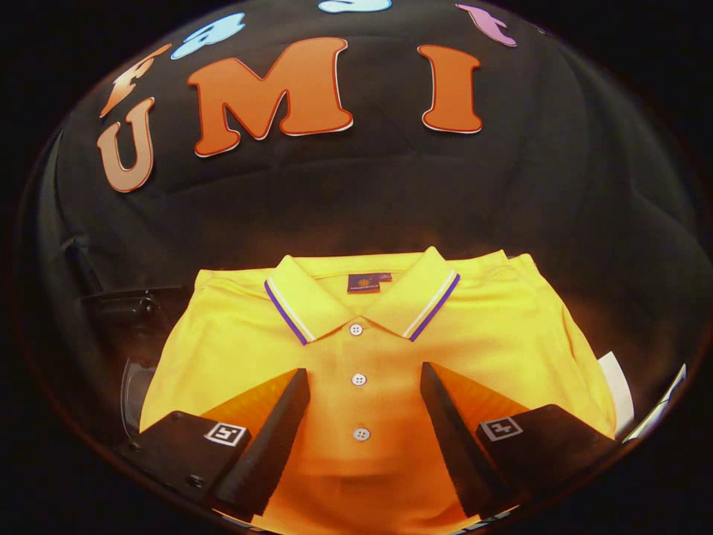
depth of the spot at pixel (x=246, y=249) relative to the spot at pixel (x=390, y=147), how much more Roughly 15.9 cm
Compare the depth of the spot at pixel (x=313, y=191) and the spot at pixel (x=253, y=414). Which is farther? The spot at pixel (x=313, y=191)
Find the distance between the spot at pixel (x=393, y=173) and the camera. Roughly 56.1 cm
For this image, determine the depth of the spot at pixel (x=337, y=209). Roughly 62.2 cm
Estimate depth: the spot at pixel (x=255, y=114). Roughly 41.6 cm
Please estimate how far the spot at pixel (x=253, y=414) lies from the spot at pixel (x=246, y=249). Roughly 66.9 cm
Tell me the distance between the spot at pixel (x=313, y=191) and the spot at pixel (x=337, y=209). Roughly 8.8 cm
